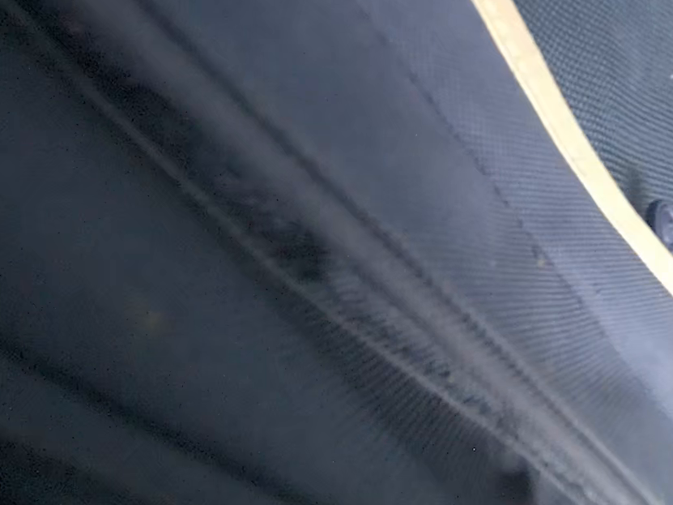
Looking at this photo, what's the depth of the point at (583, 241)?
8.8 cm.
How long would a straight line from the point at (663, 263) to the point at (487, 10) be?
6.4 cm.
does the point at (427, 101) sit further than 11 cm away from the lens
(yes/no)
No.
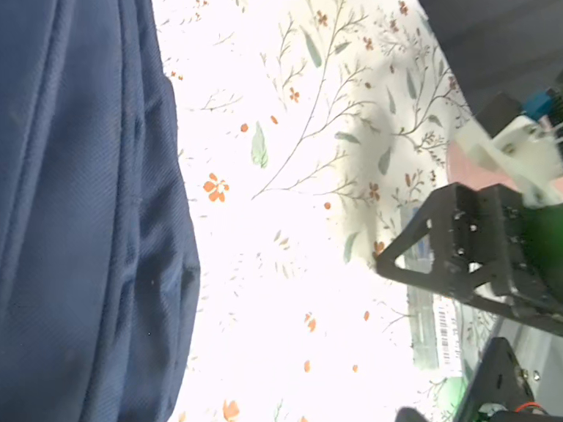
Looking at this photo, what's the depth of the point at (323, 407)?
33.2 cm.
How long would a straight line from the point at (323, 407) to the point at (467, 91) be?
44.0 cm.
does the point at (406, 275) sit further than 60 cm away from the lens
(yes/no)
No.
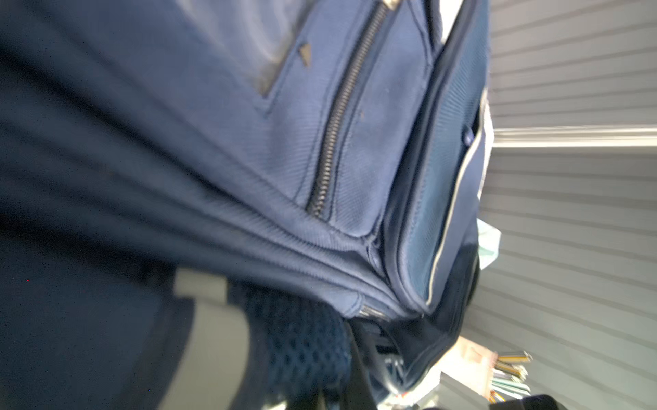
Looking at this photo, what's the depth of the point at (466, 142)?
16.2 cm.
How long would a straight line from the point at (460, 364) to the point at (479, 93) be?
58.5 cm.
does the point at (273, 33) sit further than 14 cm away from the lens
(yes/no)
No.
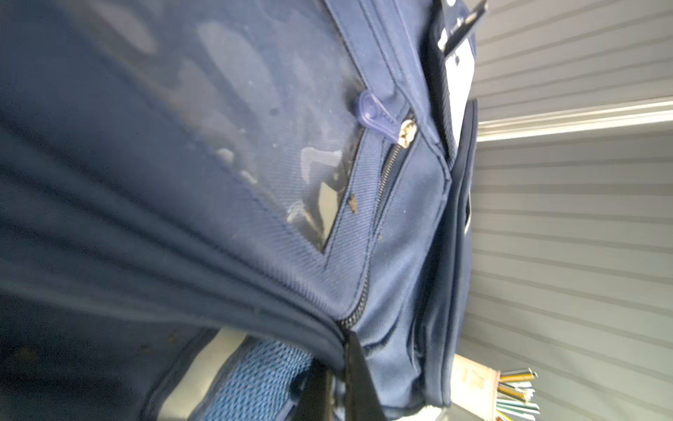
Looking at this photo, what's the depth of the point at (364, 51)?
9.5 cm.
How long would a straight line from the point at (333, 77) to the point at (282, 26) be?
2.3 cm.
does the point at (333, 77) sit further than 20 cm away from the lens
(yes/no)
No.
